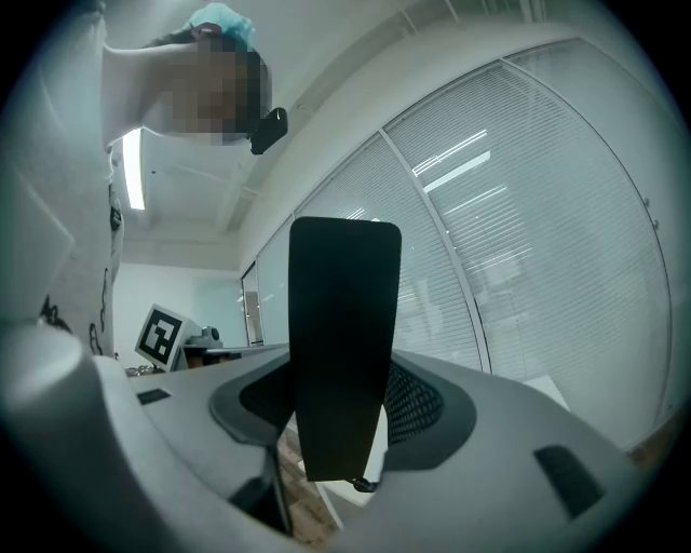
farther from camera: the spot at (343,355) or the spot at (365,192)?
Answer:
the spot at (365,192)
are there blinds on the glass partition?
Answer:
Yes
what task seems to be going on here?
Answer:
Handling a flat black object with the gripper
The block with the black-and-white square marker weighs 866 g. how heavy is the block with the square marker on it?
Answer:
866 g
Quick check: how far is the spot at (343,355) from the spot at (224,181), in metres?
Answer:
3.02 meters
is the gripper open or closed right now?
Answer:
Looks closed around a flat black object
